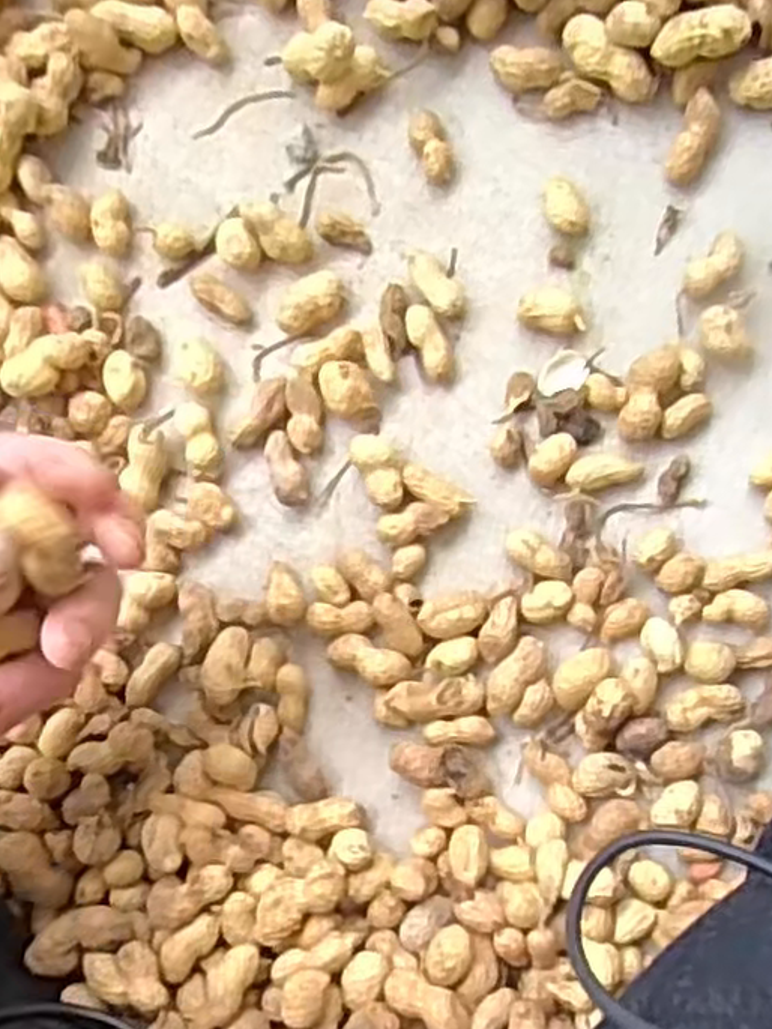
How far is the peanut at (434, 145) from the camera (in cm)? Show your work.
Edge pixels: (417, 113), (448, 185)
True size ~ 3.0 cm
Size in pixels = sqrt((448 - 417)**2 + (185 - 113)**2) = 78 px
Focal length ~ 1010 px
Depth = focal length * true size / size in pixels = 1010 * 3.0 / 78 = 38.8 cm
